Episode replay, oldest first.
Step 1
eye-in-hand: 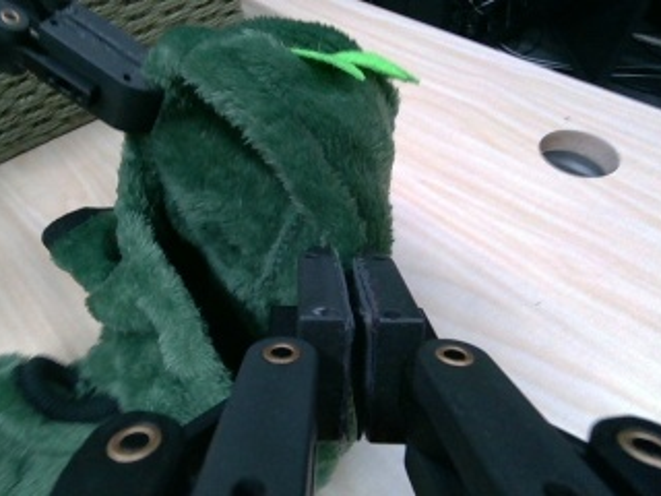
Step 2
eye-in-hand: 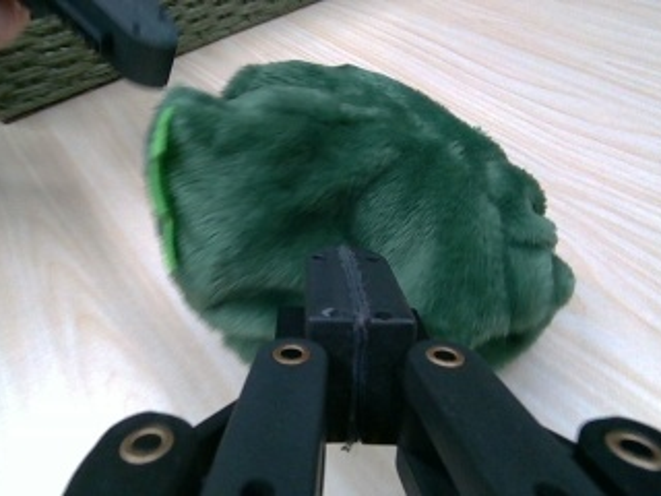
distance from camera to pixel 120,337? 19.4 centimeters
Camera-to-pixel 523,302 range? 13.1 centimeters
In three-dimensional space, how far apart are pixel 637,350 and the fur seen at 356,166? 13.8 centimeters
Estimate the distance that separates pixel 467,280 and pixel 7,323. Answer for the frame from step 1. 25.4 centimeters
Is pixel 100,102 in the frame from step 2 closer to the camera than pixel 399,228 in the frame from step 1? No
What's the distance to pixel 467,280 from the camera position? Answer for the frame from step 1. 25.1 centimeters
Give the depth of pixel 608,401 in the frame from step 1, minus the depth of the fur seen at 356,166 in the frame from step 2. 7.8 centimeters
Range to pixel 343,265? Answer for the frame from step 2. 9.4 centimeters
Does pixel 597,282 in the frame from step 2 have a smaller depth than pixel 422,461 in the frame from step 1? No
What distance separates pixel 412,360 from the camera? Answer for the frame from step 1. 7.3 centimeters
